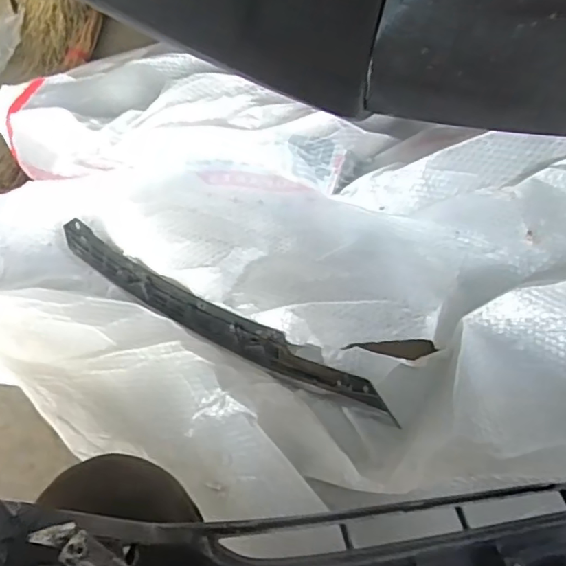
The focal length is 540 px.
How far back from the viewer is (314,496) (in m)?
0.656

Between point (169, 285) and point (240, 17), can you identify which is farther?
point (169, 285)

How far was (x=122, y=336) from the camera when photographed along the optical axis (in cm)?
80.3

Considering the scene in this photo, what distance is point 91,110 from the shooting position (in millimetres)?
1045

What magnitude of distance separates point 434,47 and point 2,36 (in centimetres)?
108.2

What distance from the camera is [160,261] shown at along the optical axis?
876mm

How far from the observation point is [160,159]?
96.4 centimetres

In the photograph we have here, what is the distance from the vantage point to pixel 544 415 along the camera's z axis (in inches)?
29.43

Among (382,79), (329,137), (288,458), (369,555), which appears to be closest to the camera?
(369,555)

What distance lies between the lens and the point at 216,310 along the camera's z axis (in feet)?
2.757

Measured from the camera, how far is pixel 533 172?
739mm

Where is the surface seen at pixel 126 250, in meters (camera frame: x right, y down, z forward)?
(-0.262, -0.055, 0.908)

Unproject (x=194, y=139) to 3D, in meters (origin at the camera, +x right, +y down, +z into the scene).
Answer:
(-0.159, -0.255, 0.966)

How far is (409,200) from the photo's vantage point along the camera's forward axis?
2.787 feet

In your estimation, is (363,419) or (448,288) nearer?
(363,419)

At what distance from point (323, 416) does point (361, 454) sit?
7.5cm

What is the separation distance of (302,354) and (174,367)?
188mm

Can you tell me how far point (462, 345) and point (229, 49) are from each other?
1.645 feet

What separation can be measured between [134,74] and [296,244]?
0.469m

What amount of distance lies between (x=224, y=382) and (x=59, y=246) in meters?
0.409

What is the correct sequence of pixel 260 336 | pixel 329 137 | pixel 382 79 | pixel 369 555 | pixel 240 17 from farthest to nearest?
pixel 329 137
pixel 260 336
pixel 382 79
pixel 240 17
pixel 369 555

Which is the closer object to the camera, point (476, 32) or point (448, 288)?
point (476, 32)

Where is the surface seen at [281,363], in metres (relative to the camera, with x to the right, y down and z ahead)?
(-0.003, 0.118, 0.802)
